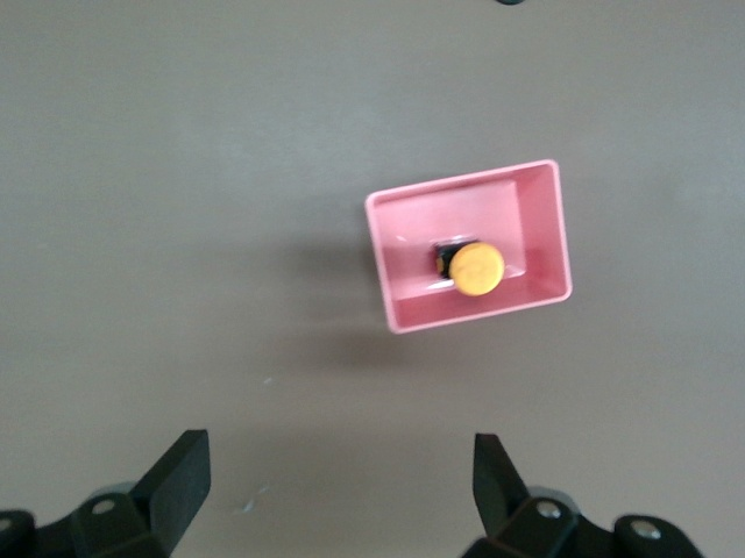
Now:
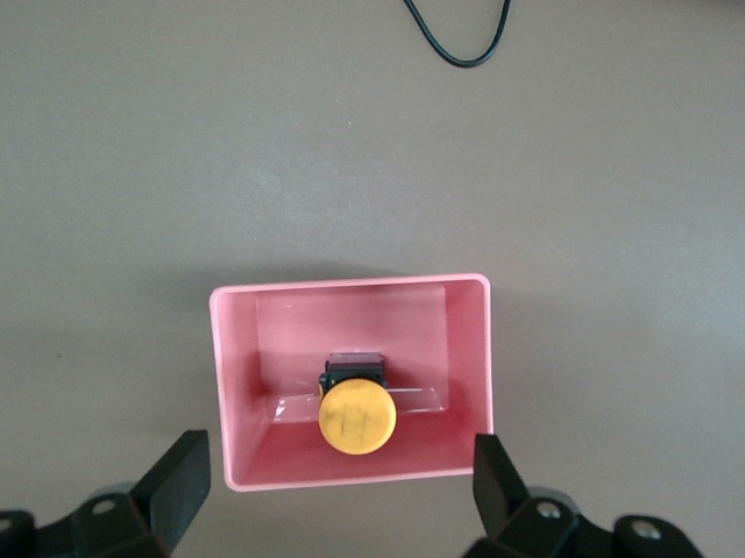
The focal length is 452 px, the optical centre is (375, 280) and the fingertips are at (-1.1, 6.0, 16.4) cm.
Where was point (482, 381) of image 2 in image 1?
[557, 240]
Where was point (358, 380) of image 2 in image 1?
[473, 243]
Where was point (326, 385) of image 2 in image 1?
[445, 258]
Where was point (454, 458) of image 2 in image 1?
[541, 295]
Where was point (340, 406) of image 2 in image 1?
[465, 261]
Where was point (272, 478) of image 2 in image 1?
[422, 321]
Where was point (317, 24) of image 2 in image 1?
out of view
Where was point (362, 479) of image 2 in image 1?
[482, 314]
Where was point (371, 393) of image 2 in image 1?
[485, 250]
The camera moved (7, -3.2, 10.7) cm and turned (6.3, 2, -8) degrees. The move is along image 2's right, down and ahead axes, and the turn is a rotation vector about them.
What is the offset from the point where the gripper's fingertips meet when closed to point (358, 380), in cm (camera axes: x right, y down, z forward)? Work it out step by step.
In image 1: (473, 243)
Lens distortion: small
With the camera's turn undone = (473, 243) rotated by (-6.3, -2, 8) degrees = (457, 305)
Disparity in x = 457 - 358 = 99 px
Pixels from centre = 457 - 375 = 82 px
Depth = (focal length · move right - pixels from centre · move ahead) / disparity = (452 · 7 - 82 · 10.7) / 99 = (3164 - 877.4) / 99 = 2286.6 / 99 = 23.1 cm
Right of the camera = (x - centre x) · depth / focal length = (358 - 375) · 23.1 / 452 = -0.9 cm
Down from the camera = (y - centre y) · depth / focal length = (380 - 280) · 23.1 / 452 = 5.1 cm
From the fingertips = (right, down, depth) - fingertips = (-0.9, 5.1, 23.1) - (-1.1, 6.0, 16.4) = (0.2, -0.9, 6.7) cm
Is that point where the fingertips would close? no
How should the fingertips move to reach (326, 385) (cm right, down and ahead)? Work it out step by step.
In image 1: (445, 258)
Lens distortion: small
With the camera's turn undone = (445, 258) rotated by (-6.3, -2, 8) degrees = (428, 316)
Disparity in x = 428 - 326 = 102 px
Pixels from centre = 428 - 375 = 53 px
Depth = (focal length · move right - pixels from centre · move ahead) / disparity = (452 · 7 - 53 · 10.7) / 102 = (3164 - 567.1) / 102 = 2596.9 / 102 = 25.5 cm
Right of the camera = (x - centre x) · depth / focal length = (326 - 375) · 25.5 / 452 = -2.8 cm
Down from the camera = (y - centre y) · depth / focal length = (385 - 280) · 25.5 / 452 = 5.9 cm
From the fingertips = (right, down, depth) - fingertips = (-2.8, 5.9, 25.5) - (-1.1, 6.0, 16.4) = (-1.7, -0.1, 9.1) cm
Is that point where the fingertips would close? no
